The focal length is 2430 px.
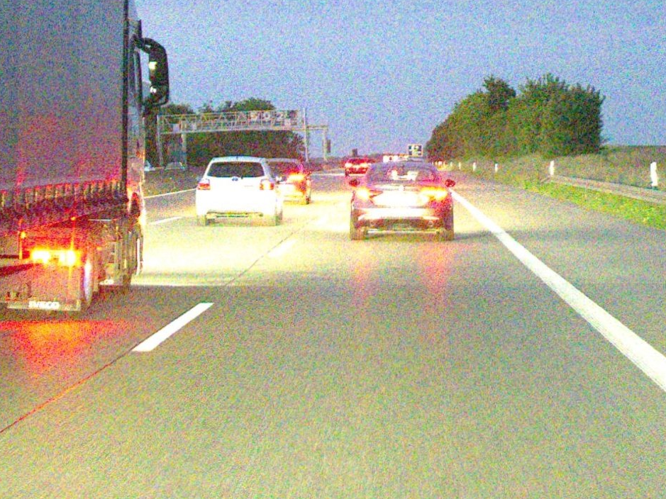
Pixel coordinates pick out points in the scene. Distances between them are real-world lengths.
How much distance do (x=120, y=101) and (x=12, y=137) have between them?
19.7ft

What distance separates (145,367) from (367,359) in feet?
5.88

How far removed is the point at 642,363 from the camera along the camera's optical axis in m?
17.8

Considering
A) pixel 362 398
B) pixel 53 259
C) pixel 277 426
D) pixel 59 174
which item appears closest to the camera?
pixel 277 426

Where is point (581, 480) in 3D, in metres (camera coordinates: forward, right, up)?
(11.57, 1.19, -1.09)

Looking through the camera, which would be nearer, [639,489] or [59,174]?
[639,489]

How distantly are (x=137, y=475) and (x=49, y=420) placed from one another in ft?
8.04

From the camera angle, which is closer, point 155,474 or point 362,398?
point 155,474

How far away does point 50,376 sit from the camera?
55.0 ft

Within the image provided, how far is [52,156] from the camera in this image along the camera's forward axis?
1932cm

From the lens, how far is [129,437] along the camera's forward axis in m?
13.1

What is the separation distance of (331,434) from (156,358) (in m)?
5.04

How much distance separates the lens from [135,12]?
25020 mm

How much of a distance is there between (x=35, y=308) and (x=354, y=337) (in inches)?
116

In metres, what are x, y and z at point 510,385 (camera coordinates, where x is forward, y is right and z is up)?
(16.25, 1.19, -0.91)

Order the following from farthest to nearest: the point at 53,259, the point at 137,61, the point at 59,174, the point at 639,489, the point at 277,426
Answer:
the point at 137,61, the point at 53,259, the point at 59,174, the point at 277,426, the point at 639,489

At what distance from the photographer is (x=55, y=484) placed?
37.0ft

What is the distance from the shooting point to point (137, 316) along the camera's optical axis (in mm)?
22798

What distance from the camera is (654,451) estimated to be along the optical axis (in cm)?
1271

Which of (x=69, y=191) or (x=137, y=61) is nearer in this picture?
(x=69, y=191)

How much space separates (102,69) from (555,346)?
527cm

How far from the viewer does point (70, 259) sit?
2102 centimetres

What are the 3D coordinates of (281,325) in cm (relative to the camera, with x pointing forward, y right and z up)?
(2182, -47, -68)
